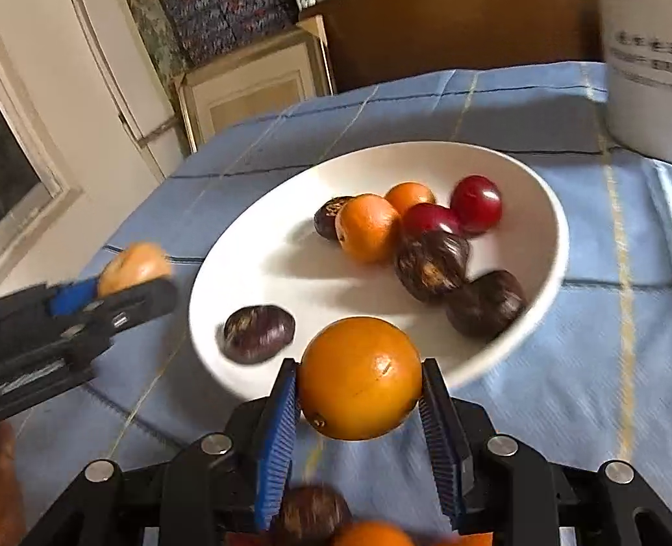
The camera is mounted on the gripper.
Q1. I need to know: is pixel <496, 472> nearer the camera than pixel <650, 177> is?
A1. yes

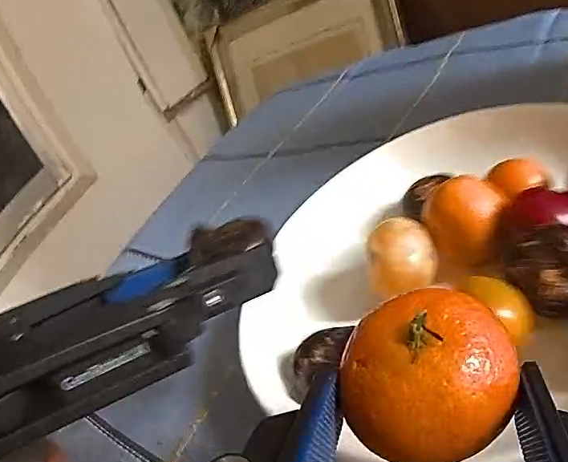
Q2. I need to know: is pixel <529, 212> nearer the camera than pixel <128, 8> is?
A2. yes

